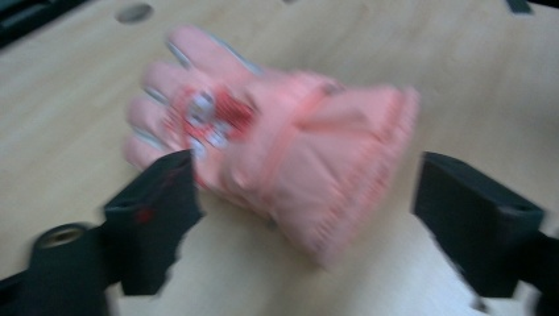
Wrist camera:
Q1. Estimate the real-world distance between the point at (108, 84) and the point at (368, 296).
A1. 0.322 m

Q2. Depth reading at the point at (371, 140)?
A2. 0.134 m

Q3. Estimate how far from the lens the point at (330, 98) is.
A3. 0.149 m

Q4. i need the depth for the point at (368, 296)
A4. 0.178 m

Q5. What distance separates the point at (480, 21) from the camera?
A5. 0.326 m

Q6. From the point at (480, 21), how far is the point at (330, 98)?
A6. 0.298 m

